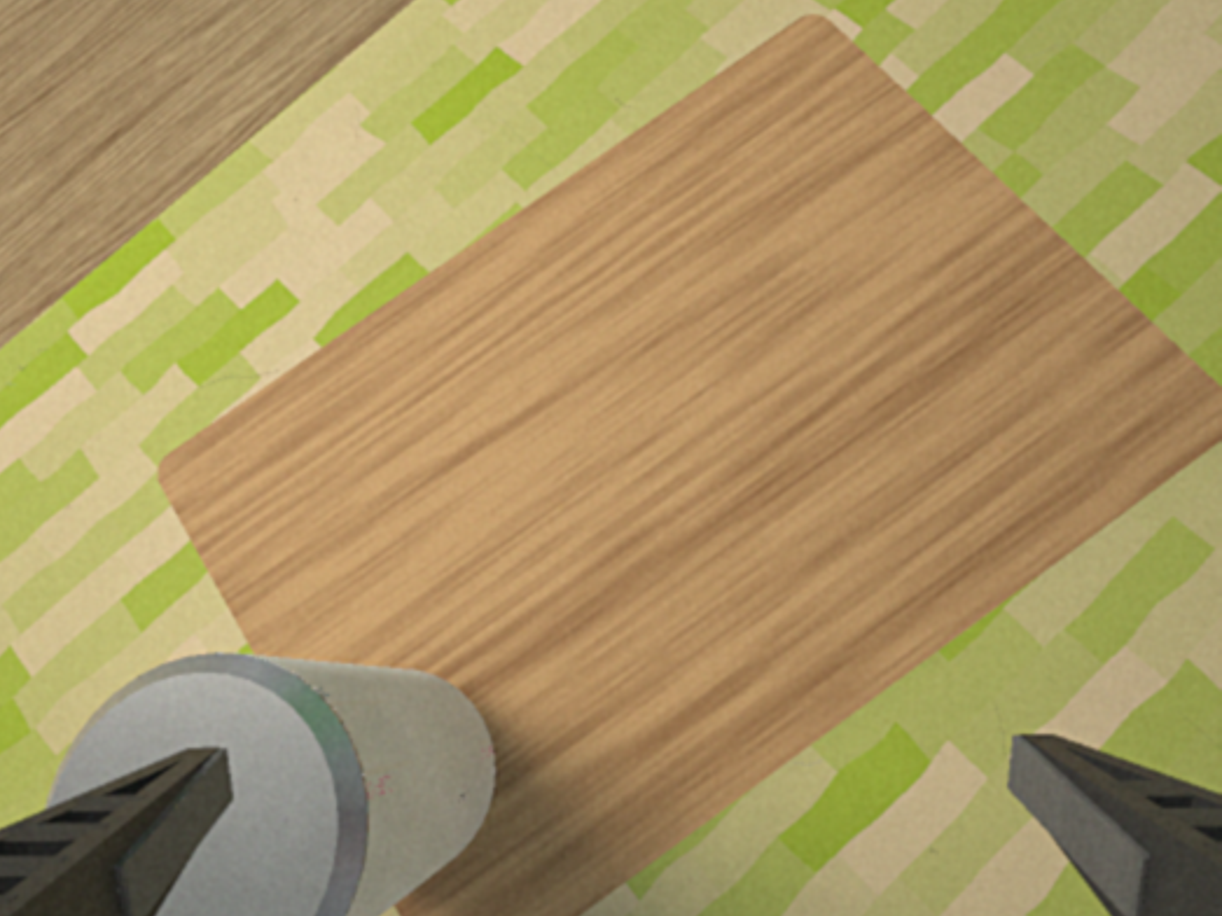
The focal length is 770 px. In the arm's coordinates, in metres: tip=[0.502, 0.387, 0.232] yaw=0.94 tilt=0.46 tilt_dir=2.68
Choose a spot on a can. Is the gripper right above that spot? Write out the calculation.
Can: pixel (295, 819)
Going straight down, the gripper lands at: (643, 723)
Gap right in the image: about -0.061 m
Gap up in the image: about -0.012 m
Image right, in the arm's axes = (cos(yaw), sin(yaw)) = (cos(0.94), sin(0.94)) = (0.590, 0.808)
Image up, in the arm's axes = (-sin(yaw), cos(yaw)) = (-0.808, 0.590)
Move = gap right * image right + gap up * image up = -0.061 * (0.590, 0.808) + (-0.012) * (-0.808, 0.590) = (-0.026, -0.056) m
New position = tip + move = (0.502, 0.387) + (-0.026, -0.056) = (0.476, 0.331) m
Distance to move = sqrt((-0.026)^2 + (-0.056)^2) = 0.062 m
Lined up (within 0.02 m)? 0.062 >= 0.02, so no
